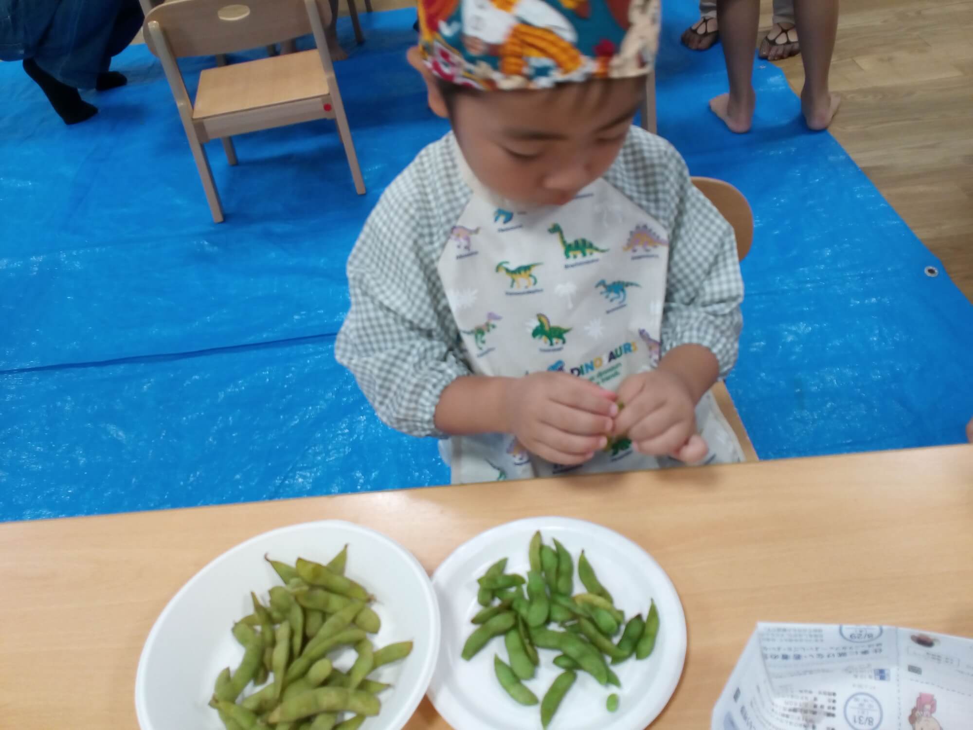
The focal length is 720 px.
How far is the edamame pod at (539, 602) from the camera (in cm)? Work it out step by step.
Edges: (538, 571), (536, 627)
True span ≈ 5.1 cm
Span in pixels = sqrt((538 - 536)^2 + (627 - 571)^2) = 56 px
Distance = focal length * true span / span in pixels = 720 * 5.1 / 56 = 65.6 cm
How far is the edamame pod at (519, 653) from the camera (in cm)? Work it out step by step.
Edges: (507, 632), (529, 679)
True span ≈ 4.6 cm
Span in pixels = sqrt((529 - 507)^2 + (679 - 632)^2) = 52 px
Distance = focal length * true span / span in pixels = 720 * 4.6 / 52 = 63.7 cm
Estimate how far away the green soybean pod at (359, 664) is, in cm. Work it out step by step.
Edges: (366, 638), (352, 689)
True span ≈ 4.6 cm
Span in pixels = sqrt((366 - 352)^2 + (689 - 638)^2) = 53 px
Distance = focal length * true span / span in pixels = 720 * 4.6 / 53 = 62.5 cm
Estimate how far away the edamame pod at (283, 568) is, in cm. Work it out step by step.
Edges: (267, 556), (288, 584)
True span ≈ 3.2 cm
Span in pixels = sqrt((288 - 267)^2 + (584 - 556)^2) = 35 px
Distance = focal length * true span / span in pixels = 720 * 3.2 / 35 = 65.8 cm
